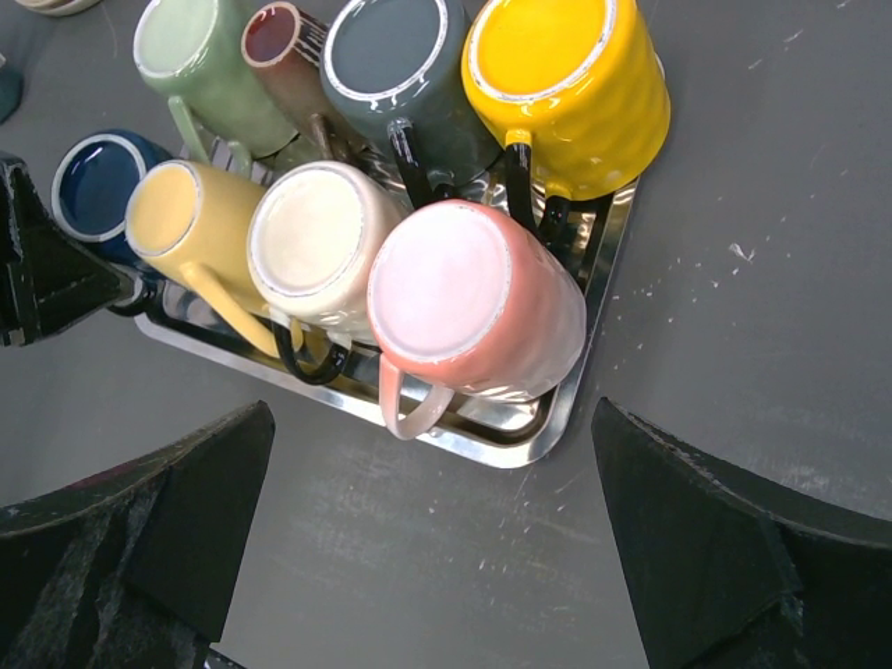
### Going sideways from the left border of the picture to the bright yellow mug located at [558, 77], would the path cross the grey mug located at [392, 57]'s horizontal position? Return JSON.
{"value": "yes"}

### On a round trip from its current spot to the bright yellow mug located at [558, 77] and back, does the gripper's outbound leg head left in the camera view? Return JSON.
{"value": "no"}

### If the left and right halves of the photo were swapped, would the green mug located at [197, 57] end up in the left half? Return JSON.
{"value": "no"}

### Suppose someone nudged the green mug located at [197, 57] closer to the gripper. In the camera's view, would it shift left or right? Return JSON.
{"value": "right"}

